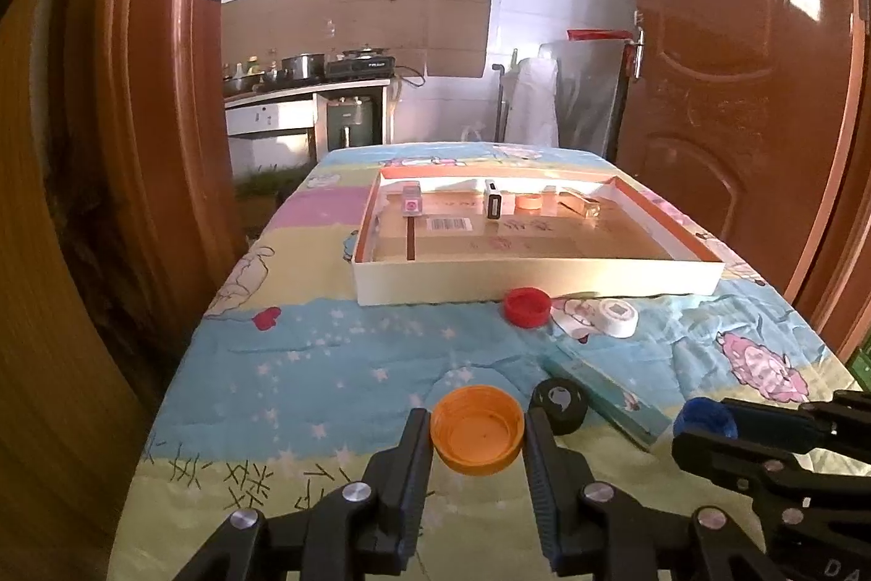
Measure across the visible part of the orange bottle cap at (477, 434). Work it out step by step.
Actual size: about 3.0 cm
Opposite edges: (477, 384), (477, 476)
Size in the image = 476 - 384 = 92 px
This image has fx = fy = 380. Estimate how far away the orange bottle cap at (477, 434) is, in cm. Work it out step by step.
Depth = focal length * actual size / size in the image = 380 * 3.0 / 92 = 12.4 cm
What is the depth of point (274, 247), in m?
0.302
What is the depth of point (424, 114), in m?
1.921
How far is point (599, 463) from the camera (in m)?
0.166
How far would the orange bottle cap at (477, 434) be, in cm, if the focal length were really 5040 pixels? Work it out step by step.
Depth = focal length * actual size / size in the image = 5040 * 3.0 / 92 = 164.3 cm
